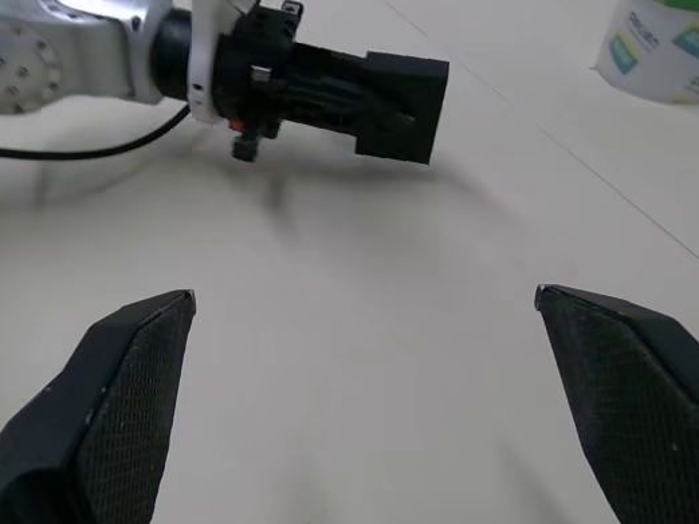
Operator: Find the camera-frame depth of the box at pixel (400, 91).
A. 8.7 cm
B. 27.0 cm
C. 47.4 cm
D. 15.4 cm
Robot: B
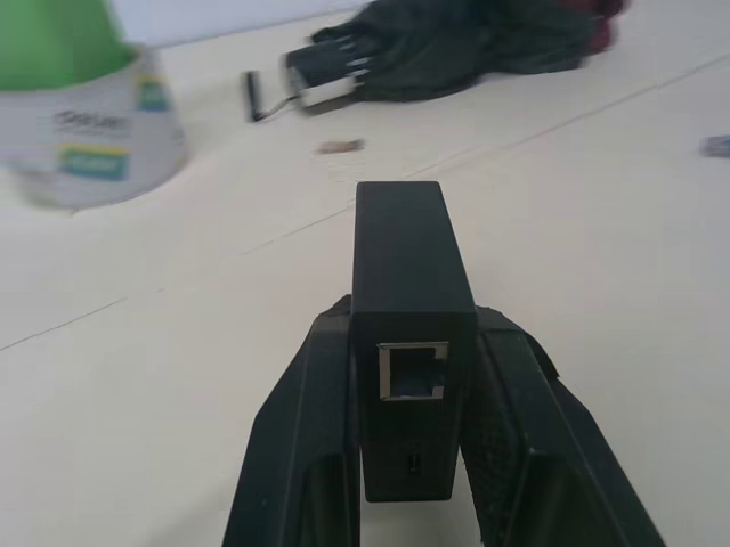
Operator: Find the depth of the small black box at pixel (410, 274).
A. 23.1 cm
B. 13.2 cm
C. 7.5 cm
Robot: C
